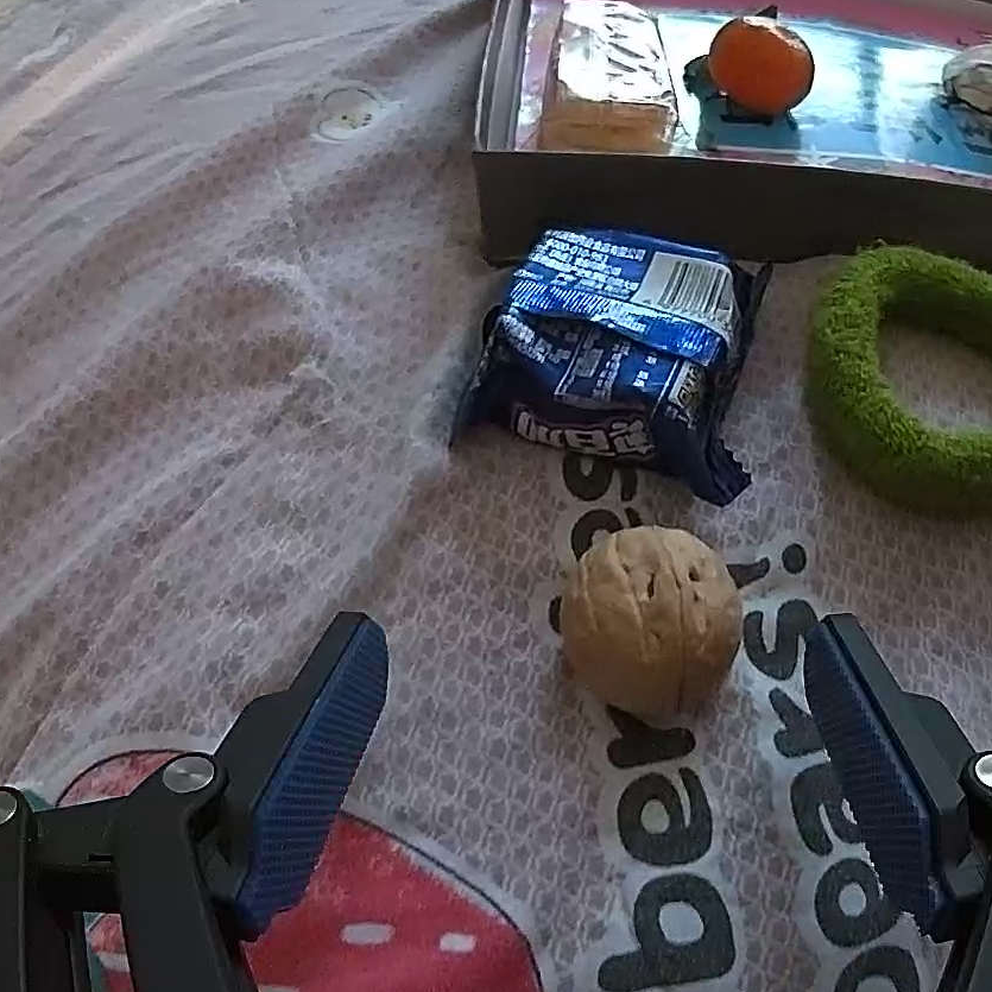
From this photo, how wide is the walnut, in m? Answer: 0.031 metres.
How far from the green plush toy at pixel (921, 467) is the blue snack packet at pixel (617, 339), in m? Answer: 0.069 metres.
